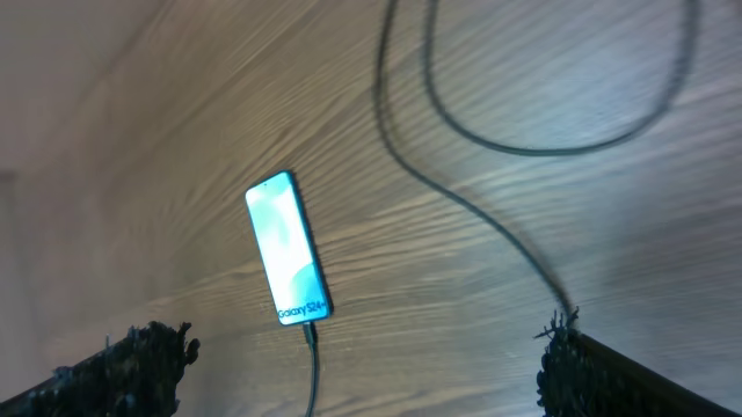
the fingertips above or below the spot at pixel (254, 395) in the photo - above
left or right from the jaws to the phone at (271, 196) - left
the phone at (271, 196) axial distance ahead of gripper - 30.5 cm
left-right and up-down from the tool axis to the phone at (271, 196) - 10.6 cm to the left and 8.9 cm down
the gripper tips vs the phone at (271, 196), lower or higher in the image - lower
